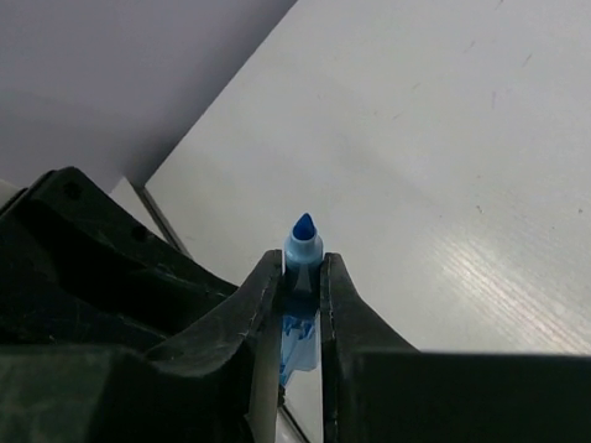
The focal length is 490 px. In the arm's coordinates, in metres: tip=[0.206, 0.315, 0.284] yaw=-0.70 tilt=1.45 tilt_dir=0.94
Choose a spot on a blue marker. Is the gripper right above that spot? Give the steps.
Blue marker: at (304, 243)
Where the gripper would land: (520, 398)
Gap right in the image ≈ 0.013 m, ignoring height (the point only appears left of the landing spot because of the viewpoint)
Gap up in the image ≈ -0.003 m
Image right, in the arm's axes = (cos(yaw), sin(yaw)) = (cos(-0.70), sin(-0.70)) = (0.765, -0.644)
Image up, in the arm's axes = (-sin(yaw), cos(yaw)) = (0.644, 0.765)
Move = gap right * image right + gap up * image up = 0.013 * (0.765, -0.644) + (-0.003) * (0.644, 0.765) = (0.008, -0.011) m
New position = tip + move = (0.206, 0.315) + (0.008, -0.011) = (0.214, 0.304) m
Distance to move = sqrt(0.008^2 + (-0.011)^2) = 0.014 m
Lined up (within 0.02 m)? 0.014 < 0.02, so yes
